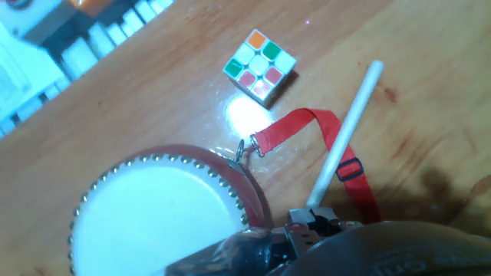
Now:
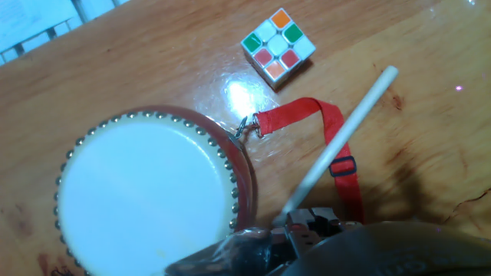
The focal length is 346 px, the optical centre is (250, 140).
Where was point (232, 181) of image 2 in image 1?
[240, 208]
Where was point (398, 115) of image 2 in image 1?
[394, 107]
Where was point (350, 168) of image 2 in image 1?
[357, 170]
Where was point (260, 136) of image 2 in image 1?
[261, 156]
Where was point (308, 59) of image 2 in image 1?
[292, 71]
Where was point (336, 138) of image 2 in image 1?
[337, 142]
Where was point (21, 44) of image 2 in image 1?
[16, 114]
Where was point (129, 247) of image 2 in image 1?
out of view
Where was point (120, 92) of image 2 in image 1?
[118, 140]
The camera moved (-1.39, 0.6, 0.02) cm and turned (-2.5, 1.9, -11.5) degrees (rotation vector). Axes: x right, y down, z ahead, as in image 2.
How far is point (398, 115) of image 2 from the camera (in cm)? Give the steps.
Same point in image 1: (394, 107)
Lens distortion: small
Without the rotation = (394, 107) rotated by (2.5, -1.9, 11.5) degrees = (386, 120)
Disparity in x = 386 - 398 = -12 px
Pixels from centre = 386 - 250 = 136 px
Depth = (focal length · move right - pixels from centre · move ahead) / disparity = (346 · (-1.39) - 136 · 0.02) / (-12) = (-480.94 - 2.72) / (-12) = -483.66 / (-12) = 40.3 cm
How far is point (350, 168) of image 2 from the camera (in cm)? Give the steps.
Same point in image 1: (357, 170)
Lens distortion: small
Without the rotation = (357, 170) rotated by (2.5, -1.9, 11.5) degrees = (338, 174)
Disparity in x = 338 - 350 = -12 px
Pixels from centre = 338 - 250 = 88 px
Depth = (focal length · move right - pixels from centre · move ahead) / disparity = (346 · (-1.39) - 88 · 0.02) / (-12) = (-480.94 - 1.76) / (-12) = -482.7 / (-12) = 40.2 cm
